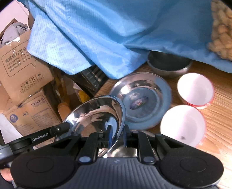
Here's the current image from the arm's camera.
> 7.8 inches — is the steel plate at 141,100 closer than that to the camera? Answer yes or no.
No.
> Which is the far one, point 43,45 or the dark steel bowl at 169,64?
The dark steel bowl at 169,64 is farther.
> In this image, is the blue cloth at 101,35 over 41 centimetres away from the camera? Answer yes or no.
No.
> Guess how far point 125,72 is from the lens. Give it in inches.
12.5 inches, roughly.
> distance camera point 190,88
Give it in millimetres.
Its depth is about 204 millimetres.
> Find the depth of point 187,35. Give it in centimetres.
About 20.8 centimetres from the camera.
